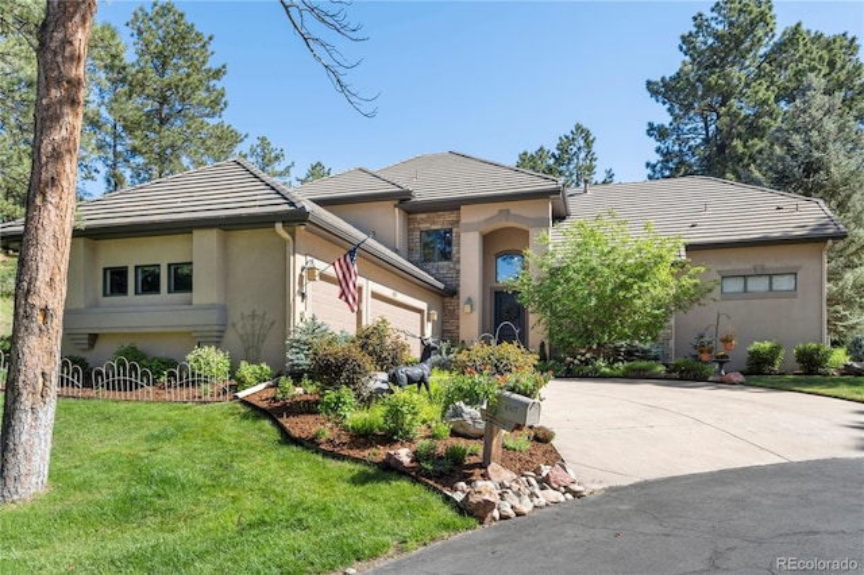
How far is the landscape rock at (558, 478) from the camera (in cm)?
643.0
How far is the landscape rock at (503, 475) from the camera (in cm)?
630.1
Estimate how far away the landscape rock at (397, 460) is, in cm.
663.3
